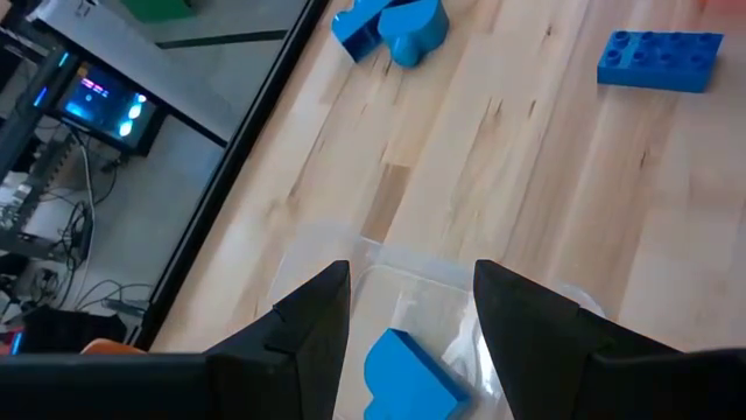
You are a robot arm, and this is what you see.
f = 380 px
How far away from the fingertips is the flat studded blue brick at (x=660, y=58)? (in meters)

0.258 meters

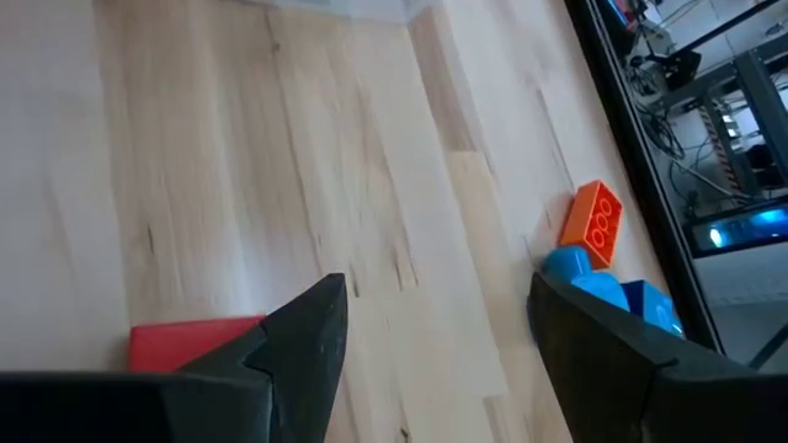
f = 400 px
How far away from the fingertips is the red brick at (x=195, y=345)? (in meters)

0.083 meters

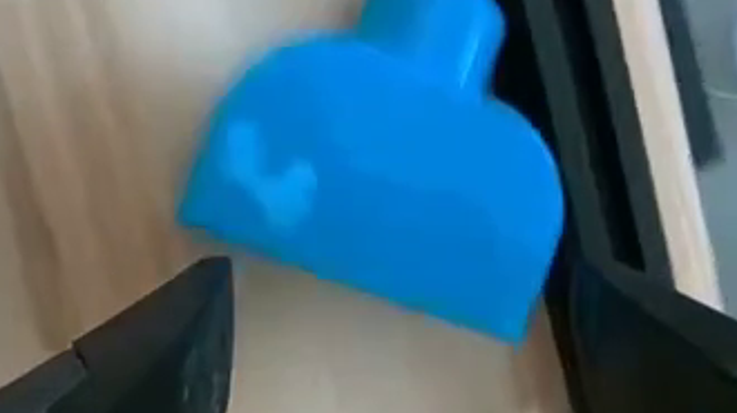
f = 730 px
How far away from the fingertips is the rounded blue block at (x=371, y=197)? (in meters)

0.015 meters

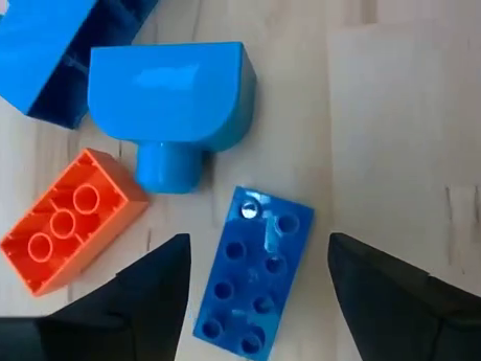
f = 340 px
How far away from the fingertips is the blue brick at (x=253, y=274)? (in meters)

0.026 meters

